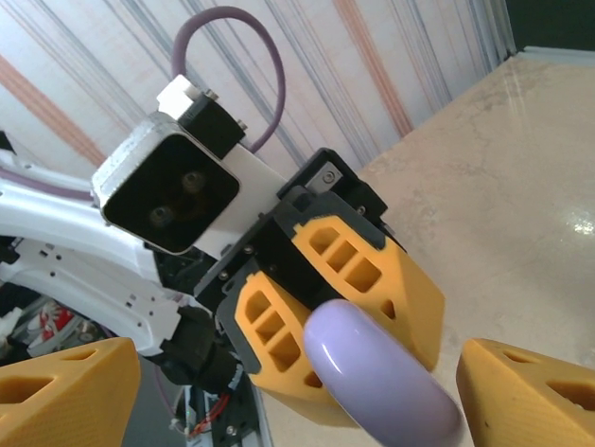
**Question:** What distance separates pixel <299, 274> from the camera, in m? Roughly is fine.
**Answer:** approximately 0.17 m

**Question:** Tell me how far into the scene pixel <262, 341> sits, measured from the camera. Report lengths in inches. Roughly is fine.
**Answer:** approximately 5 in

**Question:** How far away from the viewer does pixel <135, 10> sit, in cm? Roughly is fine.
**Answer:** approximately 58 cm

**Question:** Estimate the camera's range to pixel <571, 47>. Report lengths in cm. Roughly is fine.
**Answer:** approximately 65 cm

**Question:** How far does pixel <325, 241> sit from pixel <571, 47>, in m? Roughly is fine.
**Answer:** approximately 0.77 m

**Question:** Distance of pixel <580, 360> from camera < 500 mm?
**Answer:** yep

